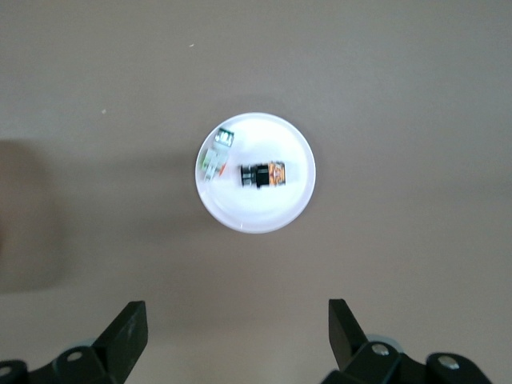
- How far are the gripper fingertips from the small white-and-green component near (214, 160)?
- About 31.5 centimetres
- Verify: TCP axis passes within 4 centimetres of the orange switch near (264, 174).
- No
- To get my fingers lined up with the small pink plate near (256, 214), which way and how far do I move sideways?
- 1.2 centimetres right
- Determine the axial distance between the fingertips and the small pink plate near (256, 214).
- About 34.2 centimetres
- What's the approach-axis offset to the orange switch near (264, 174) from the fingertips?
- About 31.5 centimetres
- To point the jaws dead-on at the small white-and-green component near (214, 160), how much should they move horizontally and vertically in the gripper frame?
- 5.0 centimetres left, then 7.4 centimetres up
